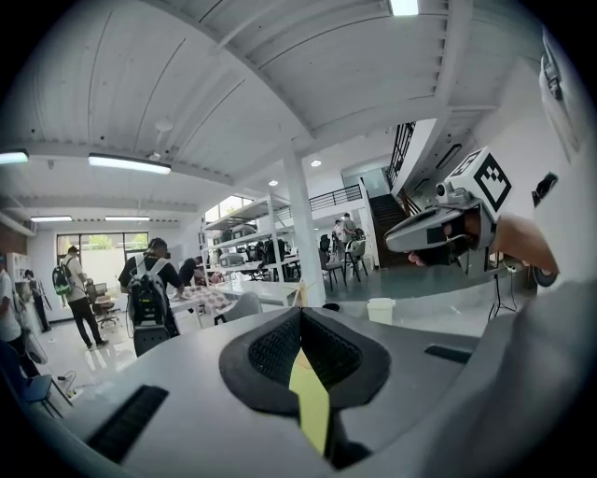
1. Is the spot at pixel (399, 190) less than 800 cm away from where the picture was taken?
Yes
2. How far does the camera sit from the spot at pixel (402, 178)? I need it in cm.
Approximately 402.3 cm
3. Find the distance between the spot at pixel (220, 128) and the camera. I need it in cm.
Approximately 148.4 cm
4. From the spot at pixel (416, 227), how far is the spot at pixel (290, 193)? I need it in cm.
Approximately 205.3 cm
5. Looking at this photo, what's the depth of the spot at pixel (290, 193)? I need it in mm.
Approximately 2073 mm
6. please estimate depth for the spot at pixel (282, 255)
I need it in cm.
Approximately 176.3 cm
